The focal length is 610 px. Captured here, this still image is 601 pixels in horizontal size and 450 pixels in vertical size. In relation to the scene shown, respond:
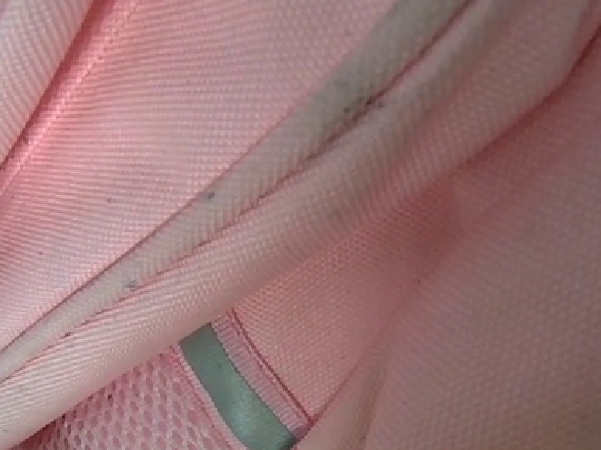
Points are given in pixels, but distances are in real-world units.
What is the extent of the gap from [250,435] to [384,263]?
0.039m

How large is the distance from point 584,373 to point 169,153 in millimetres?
61

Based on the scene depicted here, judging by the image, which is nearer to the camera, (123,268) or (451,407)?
(451,407)

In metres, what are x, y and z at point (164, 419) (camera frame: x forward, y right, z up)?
(0.105, -0.023, -0.034)

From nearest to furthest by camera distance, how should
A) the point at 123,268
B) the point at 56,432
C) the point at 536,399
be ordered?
the point at 536,399 < the point at 123,268 < the point at 56,432

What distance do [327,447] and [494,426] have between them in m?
0.035

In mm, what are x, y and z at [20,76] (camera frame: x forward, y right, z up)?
(97, -41, 22)

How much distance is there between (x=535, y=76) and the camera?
69mm

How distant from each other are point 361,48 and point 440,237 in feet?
0.091

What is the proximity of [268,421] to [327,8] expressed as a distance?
0.210 feet

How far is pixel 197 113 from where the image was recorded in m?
0.086

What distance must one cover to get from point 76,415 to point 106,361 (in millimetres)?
23

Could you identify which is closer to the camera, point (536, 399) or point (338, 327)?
point (536, 399)

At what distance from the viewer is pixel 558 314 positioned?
2.52 inches

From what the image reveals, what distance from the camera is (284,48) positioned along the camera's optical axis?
78 mm

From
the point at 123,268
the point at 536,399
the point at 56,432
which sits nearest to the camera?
the point at 536,399

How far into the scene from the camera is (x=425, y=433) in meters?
0.068

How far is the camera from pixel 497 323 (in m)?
0.066

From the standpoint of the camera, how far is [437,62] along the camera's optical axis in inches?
2.73

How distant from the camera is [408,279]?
3.42 inches

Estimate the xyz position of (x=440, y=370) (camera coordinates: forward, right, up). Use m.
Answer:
(0.068, 0.016, -0.017)

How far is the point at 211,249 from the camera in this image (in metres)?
0.085

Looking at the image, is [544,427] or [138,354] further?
[138,354]
